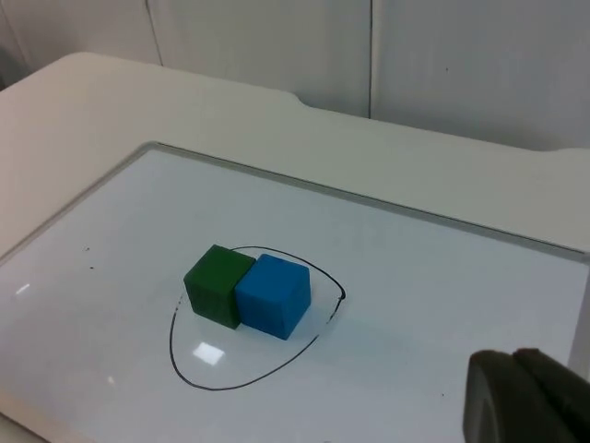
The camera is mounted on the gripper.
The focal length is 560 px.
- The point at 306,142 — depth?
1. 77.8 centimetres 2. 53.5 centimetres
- 1.
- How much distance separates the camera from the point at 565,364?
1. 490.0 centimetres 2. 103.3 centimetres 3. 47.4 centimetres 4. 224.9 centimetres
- 3.
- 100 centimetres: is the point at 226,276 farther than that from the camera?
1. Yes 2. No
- 2.
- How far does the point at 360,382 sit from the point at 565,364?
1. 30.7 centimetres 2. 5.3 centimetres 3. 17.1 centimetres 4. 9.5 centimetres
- 3.
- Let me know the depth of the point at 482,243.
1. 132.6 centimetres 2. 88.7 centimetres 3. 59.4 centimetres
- 3.
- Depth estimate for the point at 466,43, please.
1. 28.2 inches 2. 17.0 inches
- 1.
